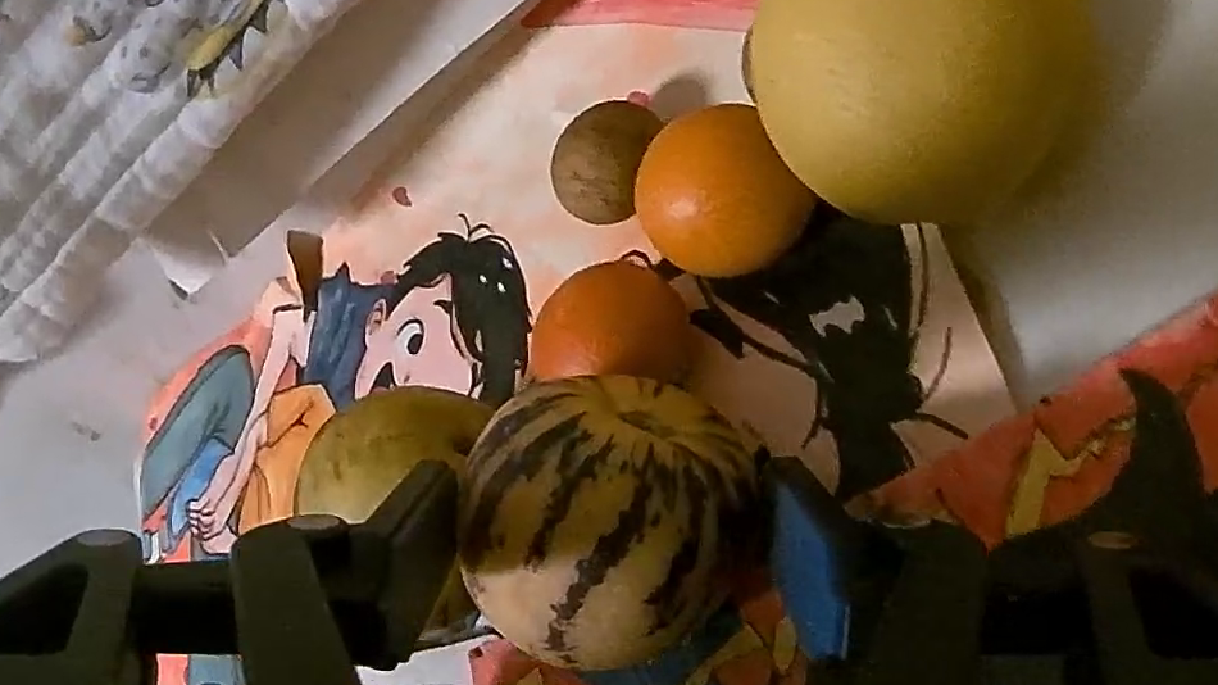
the striped round fruit at [609, 493]_width:
1.5 inches.
the striped round fruit at [609, 493] depth (from camera):
5.0 inches.
